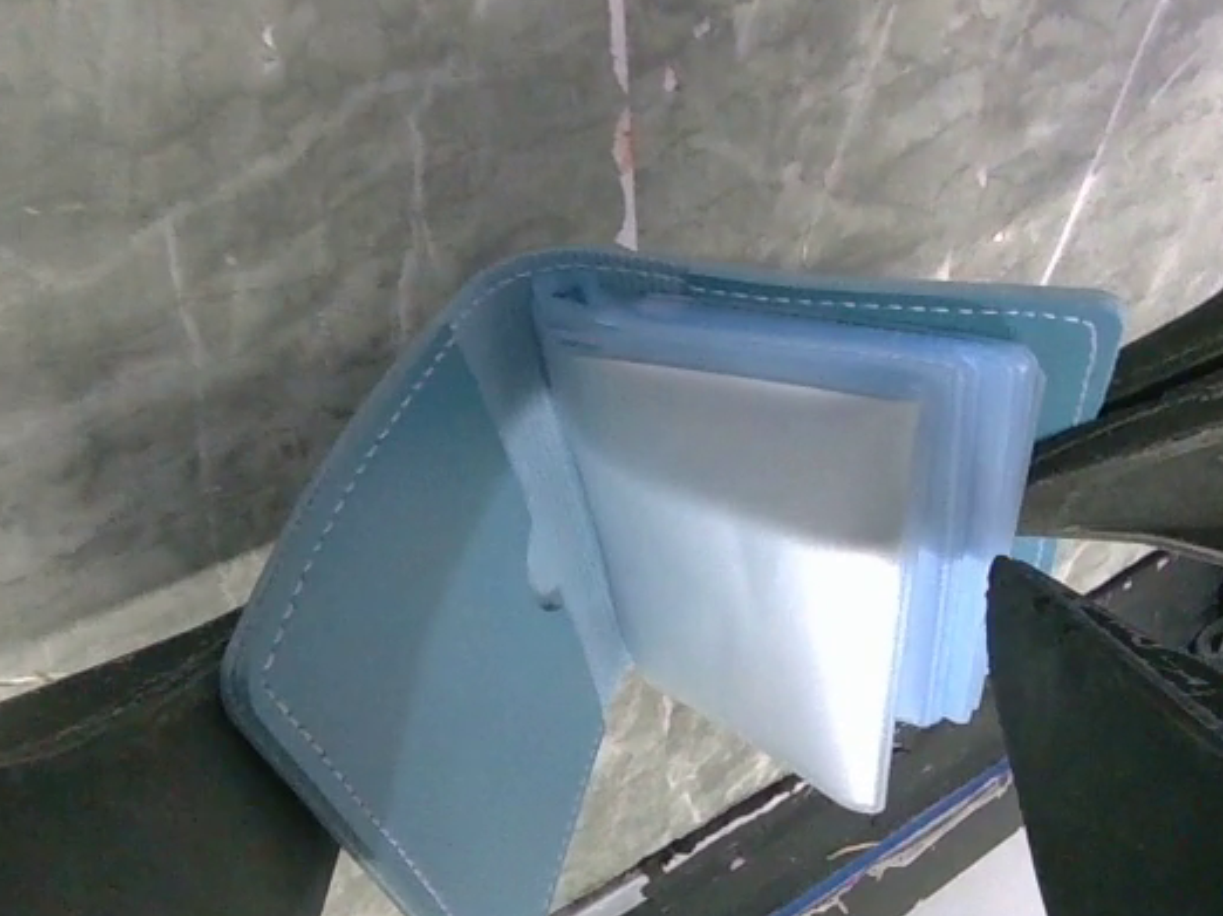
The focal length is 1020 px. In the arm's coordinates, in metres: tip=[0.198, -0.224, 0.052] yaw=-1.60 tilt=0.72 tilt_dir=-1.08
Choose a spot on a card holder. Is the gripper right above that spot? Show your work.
Card holder: pixel (432, 647)
Where the gripper would land: (626, 518)
Gap right in the picture ≈ -0.037 m
Gap up in the picture ≈ 0.001 m
Picture right, in the arm's axes = (cos(yaw), sin(yaw)) = (cos(-1.60), sin(-1.60)) = (-0.029, -1.000)
Picture up, in the arm's axes = (-sin(yaw), cos(yaw)) = (1.000, -0.029)
Move = gap right · picture right + gap up · picture up = -0.037 · (-0.029, -1.000) + 0.001 · (1.000, -0.029) = (0.002, 0.037) m
Target = tip + move = (0.198, -0.224) + (0.002, 0.037) = (0.200, -0.187) m
Distance to move = √(0.002² + 0.037²) = 0.037 m
Lined up (within 0.02 m)? 0.037 ≥ 0.02, so no
